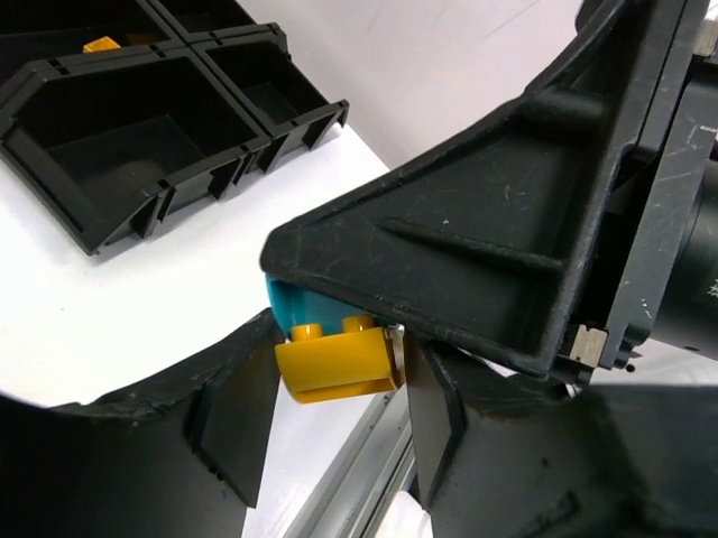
Let me know the depth of the spot at pixel x=401, y=240.
Answer: About 11.3 cm.
Which is at less depth: the spot at pixel x=241, y=467 or the spot at pixel x=121, y=141?
Answer: The spot at pixel x=241, y=467.
Tell me the distance from the viewpoint to the spot at pixel x=108, y=328.
Answer: About 33.4 cm.
Is the spot at pixel x=490, y=200 farther from the camera than the spot at pixel x=162, y=117, or is it the other way around?
Answer: The spot at pixel x=162, y=117.
Need depth of the spot at pixel x=425, y=356 from the camera.
Answer: About 10.3 cm.
What's the straight distance from the spot at pixel x=401, y=240 over to the spot at pixel x=425, y=356?
Answer: About 3.0 cm.
Estimate the real-world distance between the spot at pixel x=162, y=117 and the spot at pixel x=108, y=328.
Answer: About 23.7 cm.
